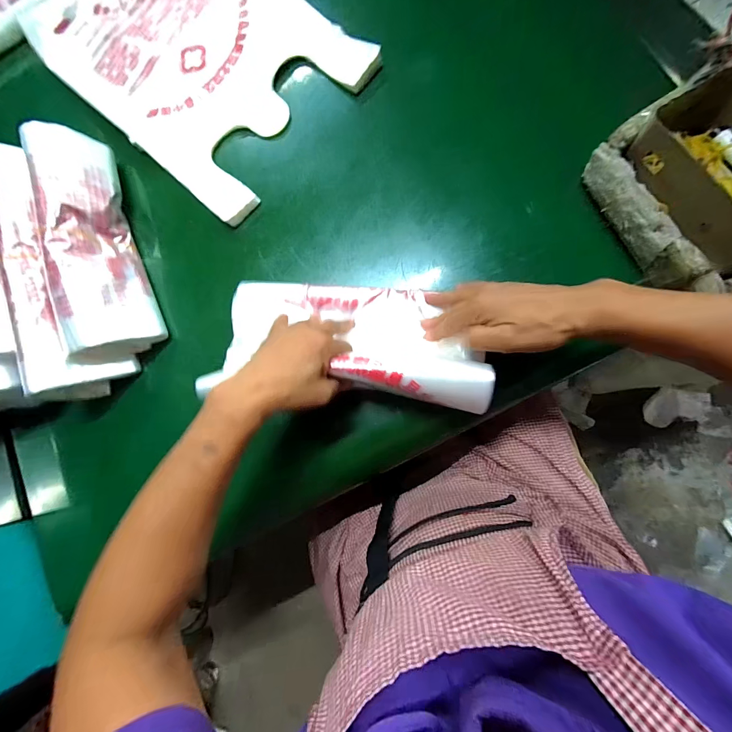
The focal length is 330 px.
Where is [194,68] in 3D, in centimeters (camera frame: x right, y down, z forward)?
(-24.4, -42.4, 46.4)

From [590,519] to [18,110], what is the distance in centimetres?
109.0

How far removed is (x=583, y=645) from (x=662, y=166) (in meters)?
0.404

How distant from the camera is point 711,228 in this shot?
30.3cm

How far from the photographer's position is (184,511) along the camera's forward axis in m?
0.234

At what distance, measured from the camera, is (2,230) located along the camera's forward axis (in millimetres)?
379

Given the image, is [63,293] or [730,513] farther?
[730,513]

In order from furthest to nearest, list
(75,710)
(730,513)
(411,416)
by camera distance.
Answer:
(730,513) → (411,416) → (75,710)

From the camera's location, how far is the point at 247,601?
40.80 inches

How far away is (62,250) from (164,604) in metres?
0.398

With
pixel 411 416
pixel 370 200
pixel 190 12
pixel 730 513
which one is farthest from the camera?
pixel 730 513

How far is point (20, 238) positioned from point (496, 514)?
2.088ft

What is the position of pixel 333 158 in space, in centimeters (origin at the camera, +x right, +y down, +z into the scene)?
(-4.3, -27.5, 43.2)

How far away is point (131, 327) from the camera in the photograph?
1.300ft

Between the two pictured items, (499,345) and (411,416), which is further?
(411,416)

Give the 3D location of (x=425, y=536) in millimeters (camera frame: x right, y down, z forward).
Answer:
(68, 194, 369)

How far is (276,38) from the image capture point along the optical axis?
0.457 m

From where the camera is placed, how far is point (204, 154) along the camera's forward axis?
0.449 metres

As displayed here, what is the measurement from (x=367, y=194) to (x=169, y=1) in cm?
41.9

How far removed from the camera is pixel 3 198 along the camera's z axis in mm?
387

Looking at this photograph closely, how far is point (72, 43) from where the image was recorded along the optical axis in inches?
18.78

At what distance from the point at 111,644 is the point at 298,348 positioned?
0.236 m

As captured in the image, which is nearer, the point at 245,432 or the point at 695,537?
the point at 245,432
